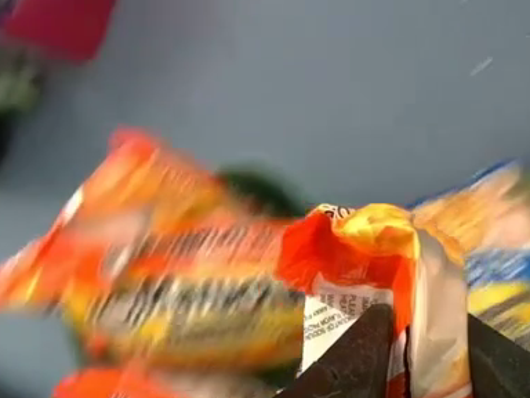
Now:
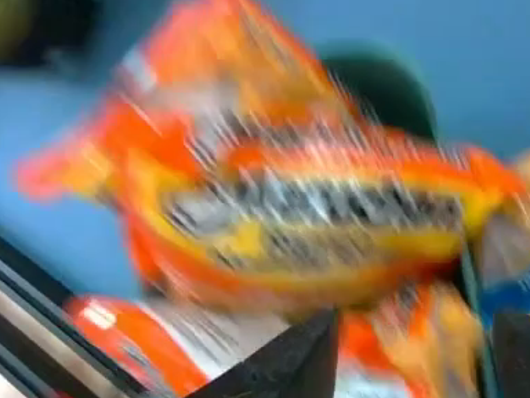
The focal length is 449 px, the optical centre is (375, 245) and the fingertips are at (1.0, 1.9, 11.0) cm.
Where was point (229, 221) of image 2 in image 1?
[143, 319]
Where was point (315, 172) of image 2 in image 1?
[205, 272]
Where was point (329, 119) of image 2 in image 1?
[228, 221]
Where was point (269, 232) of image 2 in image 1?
[175, 324]
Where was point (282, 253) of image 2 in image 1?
[186, 338]
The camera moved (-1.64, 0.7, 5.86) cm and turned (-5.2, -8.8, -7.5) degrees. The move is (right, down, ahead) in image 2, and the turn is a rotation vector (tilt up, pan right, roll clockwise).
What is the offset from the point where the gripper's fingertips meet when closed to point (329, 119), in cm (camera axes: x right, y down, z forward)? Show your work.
In image 1: (228, 221)
Lens distortion: small
Corrected for the turn = (228, 221) rotated by (5.2, 8.8, 7.5) degrees = (307, 167)
Parallax in y = 167 − 119 = 48 px
Pixels from centre = 167 − 245 = -78 px
Depth = (focal length × move down − pixels from centre × move ahead) ÷ parallax = (449 × 0.7 − (-78) × 5.86) ÷ 48 = (314.3 − (-457.08)) ÷ 48 = 771.38 ÷ 48 = 16.1 cm
Right of the camera = (x − centre x) × depth ÷ focal length = (329 − 375) × 16.1 ÷ 449 = -1.6 cm
Down from the camera = (y − centre y) × depth ÷ focal length = (119 − 245) × 16.1 ÷ 449 = -4.5 cm
Offset = (right, down, depth) − fingertips = (-1.6, -4.5, 16.1) − (1.0, 1.9, 11.0) = (-2.6, -6.4, 5.1) cm
Between the fingers? no
